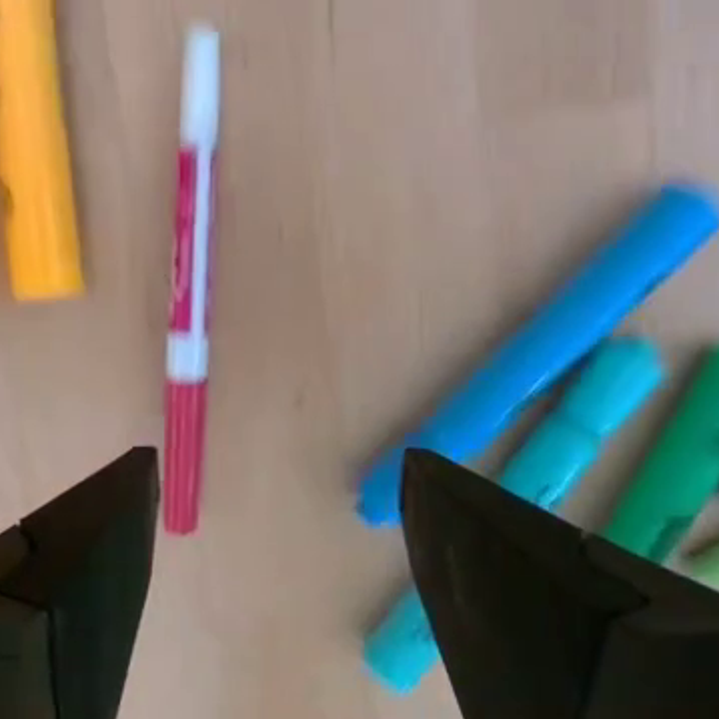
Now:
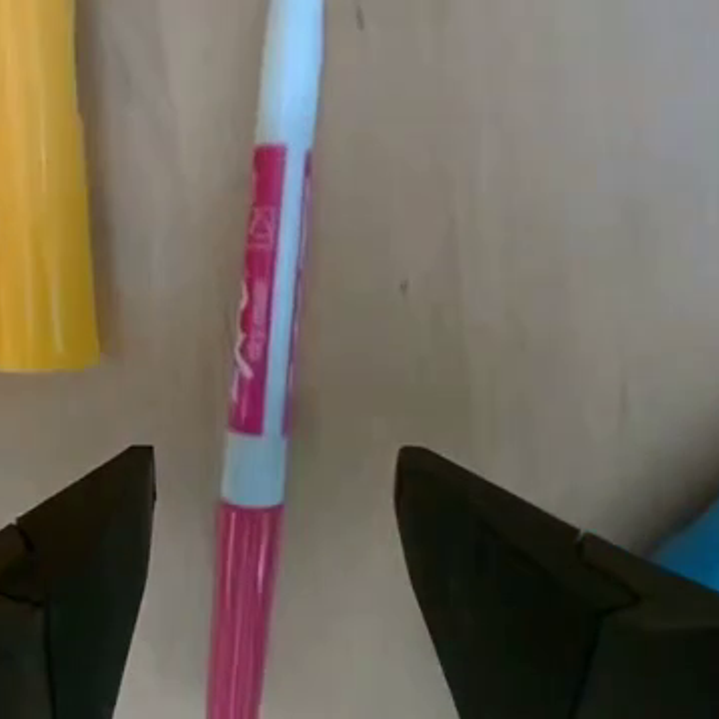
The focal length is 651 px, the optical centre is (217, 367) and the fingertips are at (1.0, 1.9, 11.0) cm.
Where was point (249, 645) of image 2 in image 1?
[190, 475]
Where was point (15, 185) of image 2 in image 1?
[22, 168]
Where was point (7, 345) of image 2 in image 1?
[23, 280]
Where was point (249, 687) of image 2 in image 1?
[191, 502]
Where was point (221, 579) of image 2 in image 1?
[169, 432]
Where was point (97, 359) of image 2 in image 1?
[81, 289]
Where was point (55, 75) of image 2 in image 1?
[47, 99]
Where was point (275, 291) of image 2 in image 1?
[195, 241]
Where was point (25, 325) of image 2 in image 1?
[34, 266]
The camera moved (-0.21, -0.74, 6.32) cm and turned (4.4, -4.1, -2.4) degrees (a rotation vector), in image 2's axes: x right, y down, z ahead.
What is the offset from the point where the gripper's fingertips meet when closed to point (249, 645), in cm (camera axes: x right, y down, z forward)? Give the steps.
In image 1: (190, 475)
Lens distortion: small
Without the rotation = (190, 475) rotated by (-4.4, 4.1, 2.4) degrees = (231, 527)
Shift in y = 527 - 645 = -118 px
Pixels from centre = 527 - 367 = 160 px
Depth = (focal length * move down - pixels from centre * move ahead) / shift = (651 * (-0.74) - 160 * 6.32) / (-118) = (-481.74 - 1011.2) / (-118) = -1492.94 / (-118) = 12.7 cm
Right of the camera = (x - centre x) * depth / focal length = (249 - 217) * 12.7 / 651 = 0.6 cm
Down from the camera = (y - centre y) * depth / focal length = (645 - 367) * 12.7 / 651 = 5.4 cm
Offset = (right, down, depth) - fingertips = (0.6, 5.4, 12.7) - (1.0, 1.9, 11.0) = (-0.4, 3.5, 1.7) cm
Between the fingers? no
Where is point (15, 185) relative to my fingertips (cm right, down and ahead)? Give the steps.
In image 1: (22, 168)
Lens distortion: small
Without the rotation = (22, 168) rotated by (-4.4, 4.1, 2.4) degrees = (82, 218)
Shift in x = 82 - 15 = 67 px
Pixels from centre = 82 - 217 = -135 px
Depth = (focal length * move right - pixels from centre * move ahead) / shift = (651 * (-0.21) - (-135) * 6.32) / 67 = (-136.71 - (-853.2)) / 67 = 716.49 / 67 = 10.7 cm
Right of the camera = (x - centre x) * depth / focal length = (15 - 217) * 10.7 / 651 = -3.3 cm
Down from the camera = (y - centre y) * depth / focal length = (185 - 367) * 10.7 / 651 = -3.0 cm
Offset = (right, down, depth) - fingertips = (-3.3, -3.0, 10.7) - (1.0, 1.9, 11.0) = (-4.3, -4.9, -0.3) cm
Between the fingers? no
